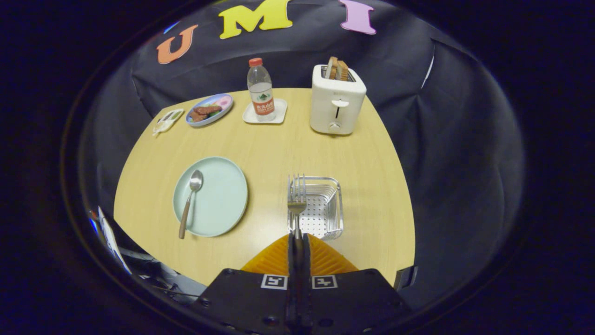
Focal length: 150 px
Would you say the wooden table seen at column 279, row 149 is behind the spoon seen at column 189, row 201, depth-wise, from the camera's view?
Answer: Yes.
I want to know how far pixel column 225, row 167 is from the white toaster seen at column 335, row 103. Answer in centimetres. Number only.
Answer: 30.9
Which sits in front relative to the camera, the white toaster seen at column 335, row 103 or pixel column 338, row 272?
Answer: pixel column 338, row 272
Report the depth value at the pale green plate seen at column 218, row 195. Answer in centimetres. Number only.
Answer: 30.0
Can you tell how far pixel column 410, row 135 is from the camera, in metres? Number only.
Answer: 0.655
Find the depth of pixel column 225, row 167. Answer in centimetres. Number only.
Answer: 33.1
